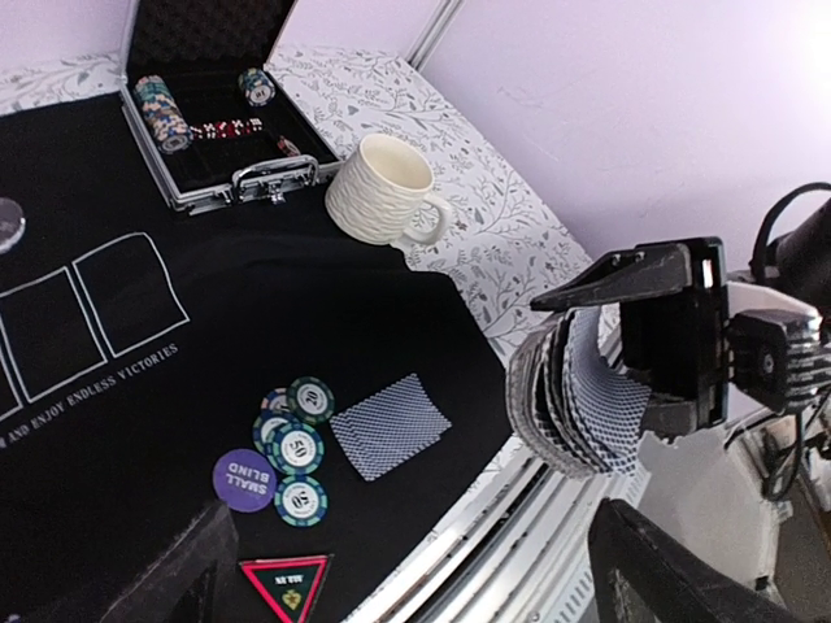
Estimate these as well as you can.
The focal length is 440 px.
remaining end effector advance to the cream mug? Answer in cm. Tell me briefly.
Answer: Roughly 36.8 centimetres ahead of the tips.
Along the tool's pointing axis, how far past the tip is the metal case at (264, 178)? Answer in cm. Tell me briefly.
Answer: About 36.1 centimetres along the axis.
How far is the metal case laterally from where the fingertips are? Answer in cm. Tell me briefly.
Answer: Around 14.7 centimetres left.
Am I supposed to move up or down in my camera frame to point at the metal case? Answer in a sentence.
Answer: That's a move up.
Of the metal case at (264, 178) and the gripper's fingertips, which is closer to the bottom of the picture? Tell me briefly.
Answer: The gripper's fingertips are nearer the bottom of the picture than the metal case at (264, 178).
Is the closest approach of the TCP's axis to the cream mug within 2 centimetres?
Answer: no
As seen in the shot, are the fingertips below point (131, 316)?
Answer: Yes.
